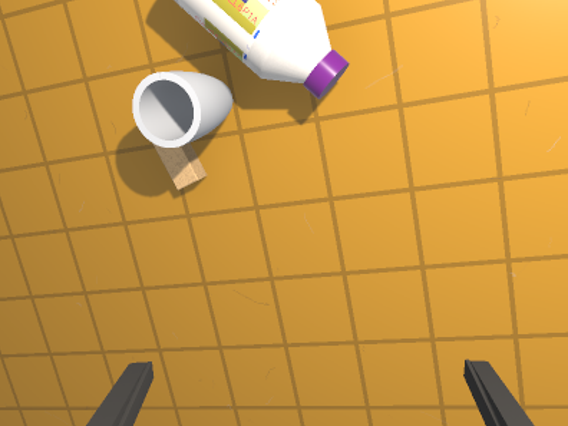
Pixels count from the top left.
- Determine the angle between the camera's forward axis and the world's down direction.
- around 24°
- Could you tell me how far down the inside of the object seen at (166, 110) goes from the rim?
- around 3 inches
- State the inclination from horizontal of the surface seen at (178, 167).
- around 0°
